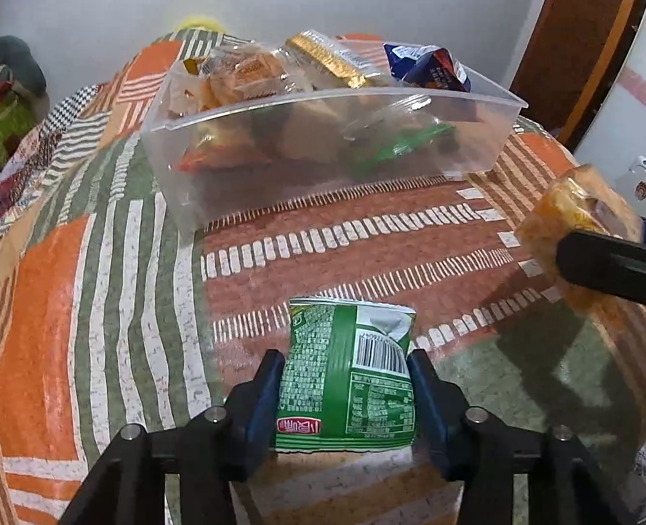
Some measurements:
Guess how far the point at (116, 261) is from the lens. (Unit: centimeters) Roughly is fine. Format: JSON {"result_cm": 17}
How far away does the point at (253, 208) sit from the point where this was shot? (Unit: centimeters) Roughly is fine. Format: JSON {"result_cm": 18}
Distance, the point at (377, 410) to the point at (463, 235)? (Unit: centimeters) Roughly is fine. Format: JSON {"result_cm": 12}
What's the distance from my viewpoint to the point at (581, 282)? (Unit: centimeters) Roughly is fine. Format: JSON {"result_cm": 7}
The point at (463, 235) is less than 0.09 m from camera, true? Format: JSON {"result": false}
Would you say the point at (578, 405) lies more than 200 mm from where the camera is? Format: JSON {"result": false}
